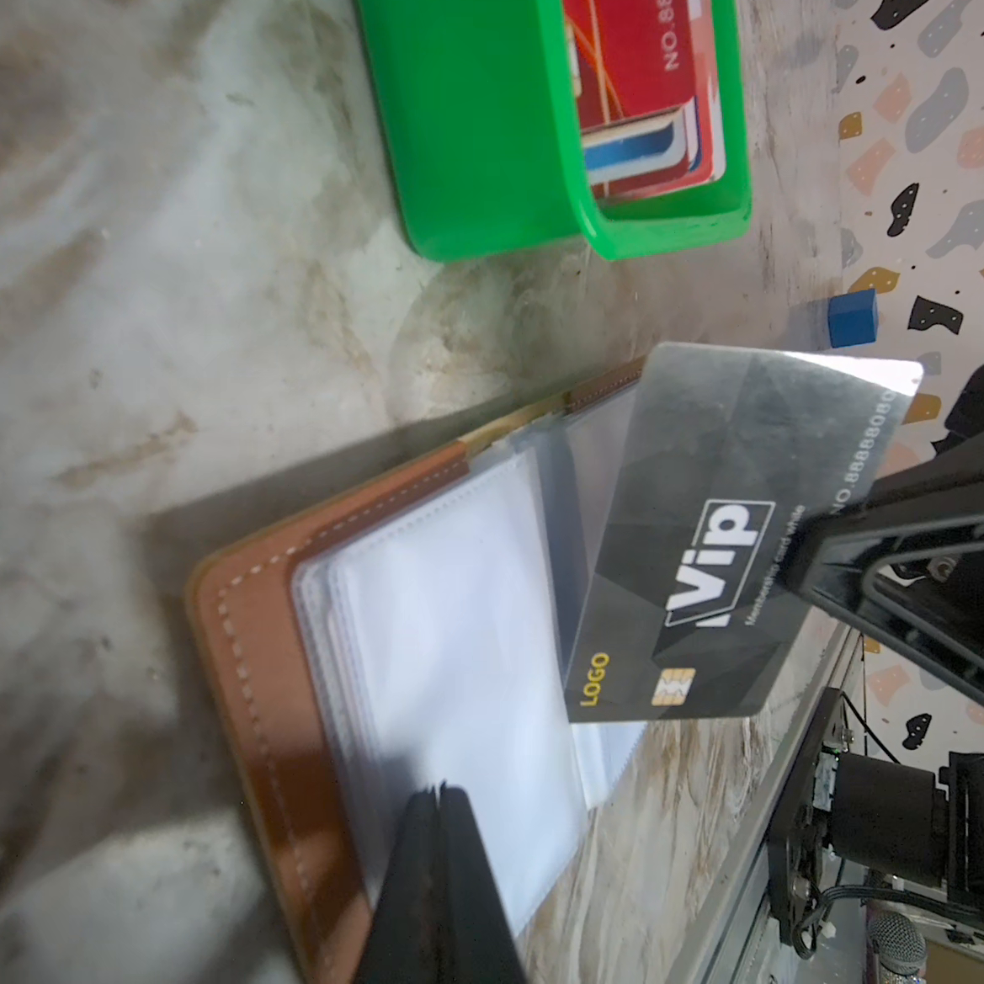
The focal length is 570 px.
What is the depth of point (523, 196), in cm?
8.5
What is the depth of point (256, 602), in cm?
8.0
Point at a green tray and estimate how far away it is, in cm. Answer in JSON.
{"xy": [465, 34], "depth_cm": 8.3}
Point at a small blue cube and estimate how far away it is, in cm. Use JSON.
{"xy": [853, 308], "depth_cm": 45.7}
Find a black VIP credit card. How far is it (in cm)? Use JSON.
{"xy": [757, 438], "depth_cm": 10.8}
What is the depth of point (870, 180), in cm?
56.3
